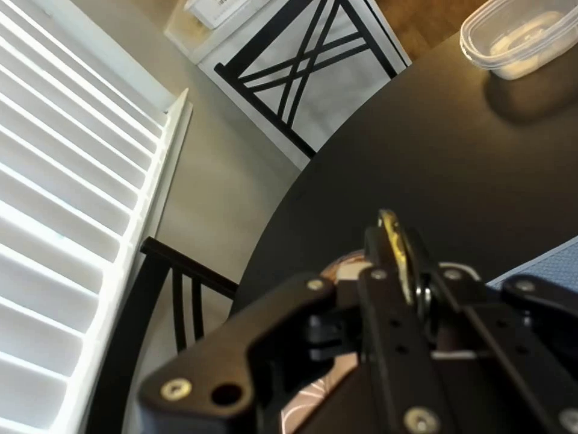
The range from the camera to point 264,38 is one hundred thirty-six centimetres.
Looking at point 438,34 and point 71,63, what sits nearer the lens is point 71,63.
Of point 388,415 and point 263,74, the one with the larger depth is point 263,74.
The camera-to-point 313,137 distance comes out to one hundred ninety-one centimetres.
